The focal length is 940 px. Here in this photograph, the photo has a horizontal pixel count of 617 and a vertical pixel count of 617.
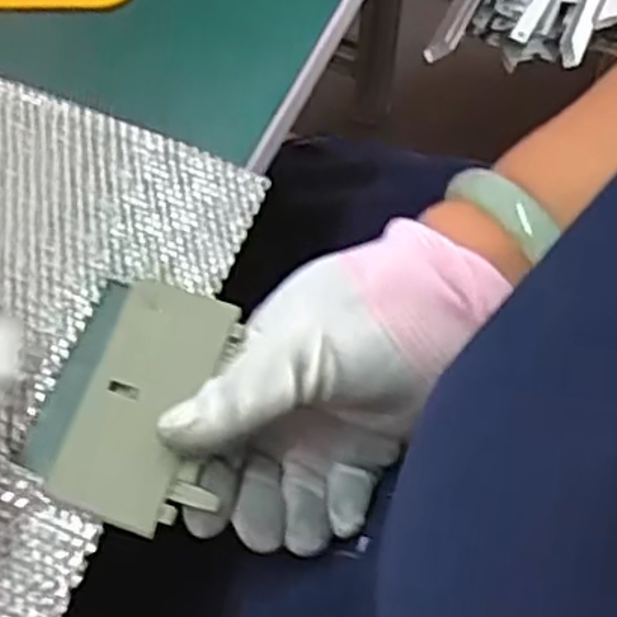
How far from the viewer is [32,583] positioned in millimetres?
312

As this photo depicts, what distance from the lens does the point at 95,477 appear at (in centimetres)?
32.1

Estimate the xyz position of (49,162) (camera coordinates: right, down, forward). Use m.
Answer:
(-0.104, -0.059, 0.370)

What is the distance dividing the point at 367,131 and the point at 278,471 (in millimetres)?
913

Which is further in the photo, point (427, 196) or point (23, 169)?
point (427, 196)

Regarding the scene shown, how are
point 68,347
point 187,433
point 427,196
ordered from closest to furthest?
1. point 187,433
2. point 68,347
3. point 427,196

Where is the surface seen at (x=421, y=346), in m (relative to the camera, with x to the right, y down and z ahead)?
(0.038, 0.012, 0.317)

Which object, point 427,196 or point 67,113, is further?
point 427,196

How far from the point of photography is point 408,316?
0.31 m

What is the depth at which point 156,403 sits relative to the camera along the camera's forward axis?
1.095 ft

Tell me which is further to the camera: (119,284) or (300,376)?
(119,284)

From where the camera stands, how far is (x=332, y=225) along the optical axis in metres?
0.51

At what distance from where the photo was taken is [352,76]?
115.7 cm

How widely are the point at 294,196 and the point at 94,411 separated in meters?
0.22

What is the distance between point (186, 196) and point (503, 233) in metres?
0.12

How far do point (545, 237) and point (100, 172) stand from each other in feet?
0.57

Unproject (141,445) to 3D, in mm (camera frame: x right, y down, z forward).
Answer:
(-58, 47, 327)

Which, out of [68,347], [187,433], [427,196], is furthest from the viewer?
[427,196]

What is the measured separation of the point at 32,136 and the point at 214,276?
97mm

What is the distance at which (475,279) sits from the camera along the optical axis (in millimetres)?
316

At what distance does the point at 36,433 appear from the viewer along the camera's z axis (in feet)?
1.11

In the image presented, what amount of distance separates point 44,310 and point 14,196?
5.1 cm

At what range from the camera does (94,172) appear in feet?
1.21
